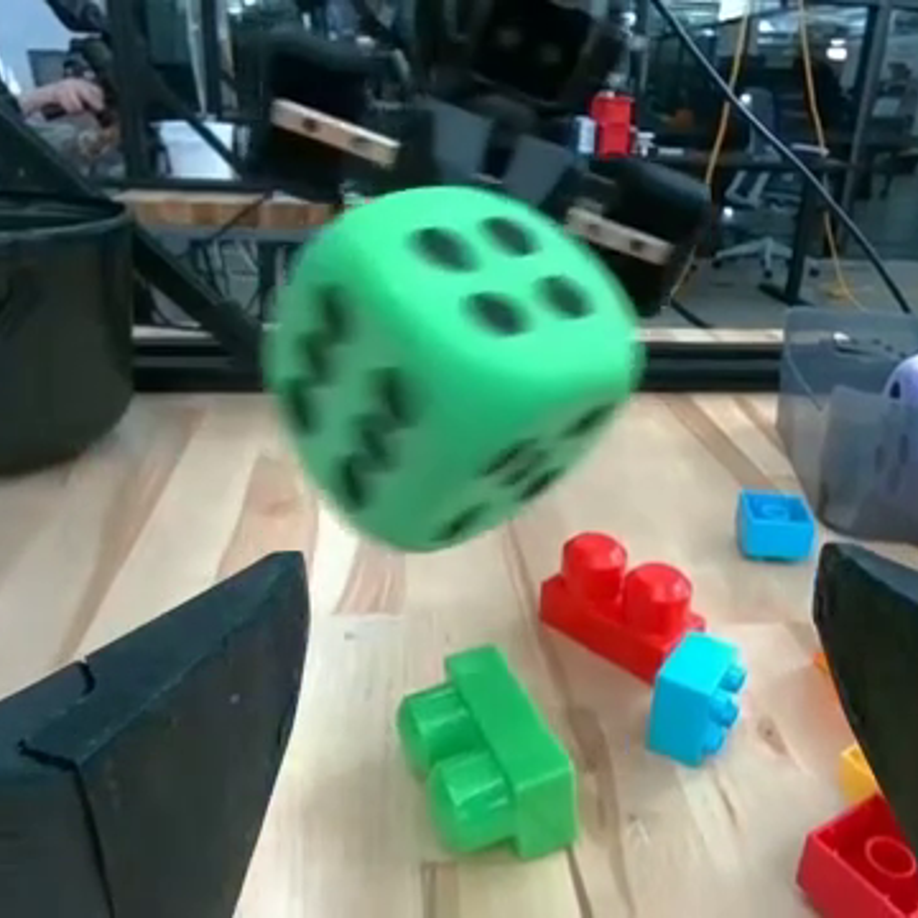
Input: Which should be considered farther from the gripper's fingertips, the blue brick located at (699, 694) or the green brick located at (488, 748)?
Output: The blue brick.
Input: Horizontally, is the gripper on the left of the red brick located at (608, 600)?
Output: Yes.
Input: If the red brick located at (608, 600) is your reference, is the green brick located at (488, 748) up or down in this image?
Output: Down.
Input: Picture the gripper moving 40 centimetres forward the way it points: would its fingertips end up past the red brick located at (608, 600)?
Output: Yes.
